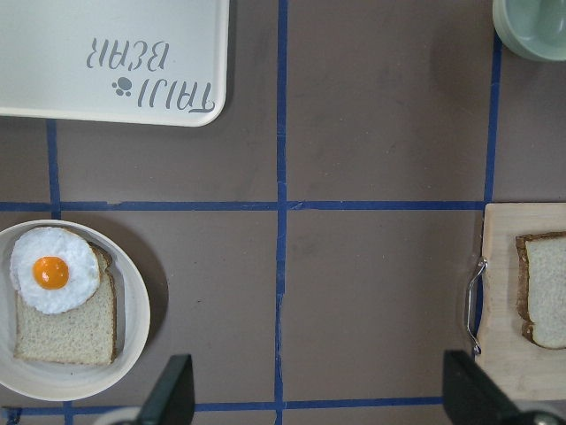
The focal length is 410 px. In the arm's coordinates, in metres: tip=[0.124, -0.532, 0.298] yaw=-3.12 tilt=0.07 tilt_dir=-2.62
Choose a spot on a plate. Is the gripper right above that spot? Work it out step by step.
Plate: pixel (38, 380)
Where the gripper would land: (279, 244)
Gap right in the picture: about -0.270 m
Gap up in the picture: about -0.143 m
Picture right, in the arm's axes = (cos(yaw), sin(yaw)) = (cos(-3.12), sin(-3.12)) = (-1.000, -0.022)
Picture up, in the arm's axes = (-sin(yaw), cos(yaw)) = (0.022, -1.000)
Move = gap right * picture right + gap up * picture up = -0.270 * (-1.000, -0.022) + (-0.143) * (0.022, -1.000) = (0.267, 0.149) m
Goal = tip + move = (0.124, -0.532) + (0.267, 0.149) = (0.391, -0.383) m
Length of the move = sqrt(0.267^2 + 0.149^2) = 0.306 m
Lined up (within 0.02 m)? 0.306 >= 0.02, so no
